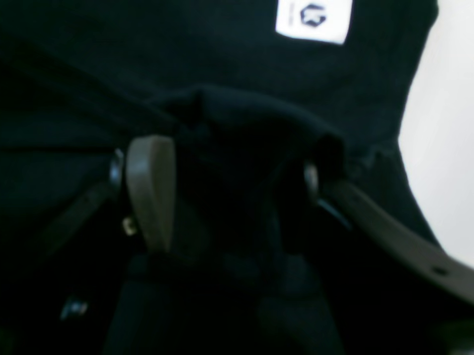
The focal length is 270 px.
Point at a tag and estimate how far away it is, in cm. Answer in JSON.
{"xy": [313, 20], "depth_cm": 12.3}
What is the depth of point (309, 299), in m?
0.114
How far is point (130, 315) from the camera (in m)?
0.107
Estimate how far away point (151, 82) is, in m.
0.116
